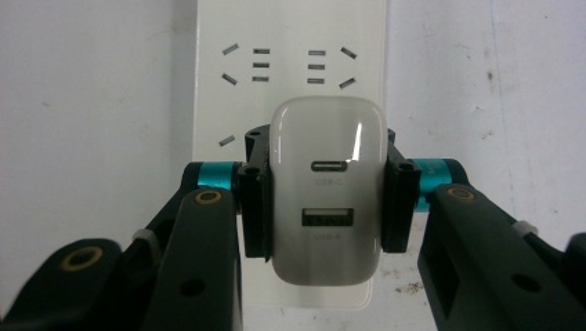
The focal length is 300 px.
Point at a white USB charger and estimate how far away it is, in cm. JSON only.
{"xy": [329, 186], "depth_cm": 7.5}
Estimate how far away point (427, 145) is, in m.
0.164
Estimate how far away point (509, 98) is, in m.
0.162
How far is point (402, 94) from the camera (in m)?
0.164
